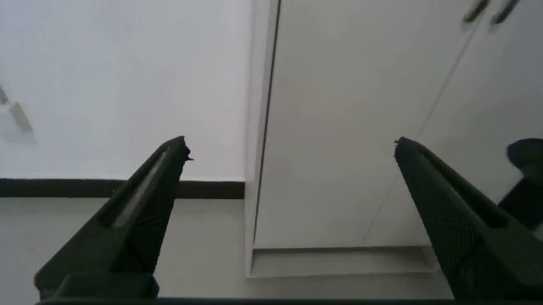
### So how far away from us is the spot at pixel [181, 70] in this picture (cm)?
63.0

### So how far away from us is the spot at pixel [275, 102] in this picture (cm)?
39.1

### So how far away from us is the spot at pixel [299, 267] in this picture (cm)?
72.0

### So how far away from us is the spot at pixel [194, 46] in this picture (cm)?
60.4

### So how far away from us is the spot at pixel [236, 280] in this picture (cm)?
68.9

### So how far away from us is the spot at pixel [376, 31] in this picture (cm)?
34.7

